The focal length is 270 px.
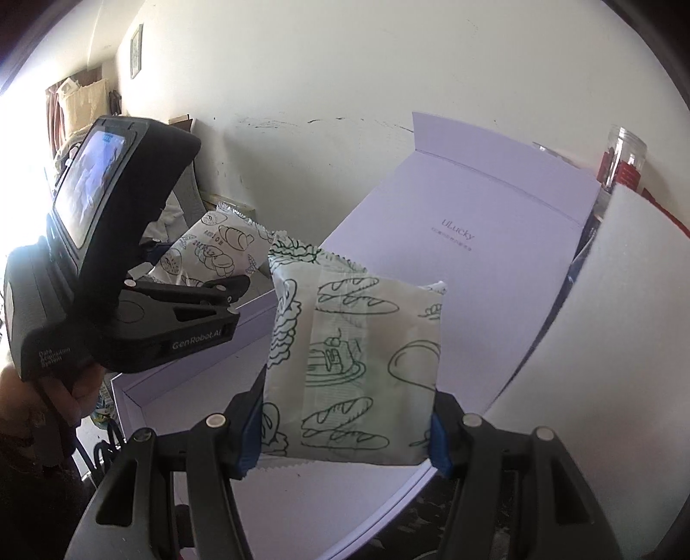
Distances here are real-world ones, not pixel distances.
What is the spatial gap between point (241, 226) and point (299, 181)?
0.437 m

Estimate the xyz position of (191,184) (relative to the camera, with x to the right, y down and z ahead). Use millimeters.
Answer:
(-479, -361, 683)

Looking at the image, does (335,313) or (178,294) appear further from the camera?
(178,294)

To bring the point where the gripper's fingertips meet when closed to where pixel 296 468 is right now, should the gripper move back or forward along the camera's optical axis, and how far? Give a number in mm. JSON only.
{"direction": "forward", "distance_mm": 60}

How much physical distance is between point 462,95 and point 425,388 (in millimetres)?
397

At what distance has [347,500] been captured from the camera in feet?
0.560

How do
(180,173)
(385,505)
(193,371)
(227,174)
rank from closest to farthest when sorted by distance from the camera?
(180,173) → (385,505) → (193,371) → (227,174)

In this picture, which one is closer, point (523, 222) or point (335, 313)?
point (335, 313)

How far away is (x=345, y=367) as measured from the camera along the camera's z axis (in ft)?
0.293

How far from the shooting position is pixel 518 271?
193 mm

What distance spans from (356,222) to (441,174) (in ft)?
0.373

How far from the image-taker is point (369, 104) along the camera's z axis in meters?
0.364

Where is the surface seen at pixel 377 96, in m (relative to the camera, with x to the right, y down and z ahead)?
(0.059, -0.338, 0.346)

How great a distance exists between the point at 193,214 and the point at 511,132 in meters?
0.840

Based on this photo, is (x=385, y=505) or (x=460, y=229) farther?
(x=460, y=229)

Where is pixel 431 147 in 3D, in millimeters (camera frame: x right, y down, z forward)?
(107, -183, 272)

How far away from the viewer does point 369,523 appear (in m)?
0.139

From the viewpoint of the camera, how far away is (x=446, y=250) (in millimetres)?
225

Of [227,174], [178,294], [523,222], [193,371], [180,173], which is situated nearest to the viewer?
[180,173]

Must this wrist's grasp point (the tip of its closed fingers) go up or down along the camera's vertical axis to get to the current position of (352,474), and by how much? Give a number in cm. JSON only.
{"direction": "down", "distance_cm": 11.2}

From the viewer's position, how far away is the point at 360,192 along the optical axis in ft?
1.585

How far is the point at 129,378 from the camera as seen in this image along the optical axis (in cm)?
18.1

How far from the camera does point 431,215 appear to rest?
0.245m

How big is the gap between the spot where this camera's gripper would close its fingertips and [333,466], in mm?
124

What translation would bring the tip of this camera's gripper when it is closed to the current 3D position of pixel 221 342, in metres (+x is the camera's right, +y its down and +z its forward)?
(-0.070, -0.011, 0.009)

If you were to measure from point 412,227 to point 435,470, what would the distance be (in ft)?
0.702

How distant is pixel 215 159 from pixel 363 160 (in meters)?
0.590
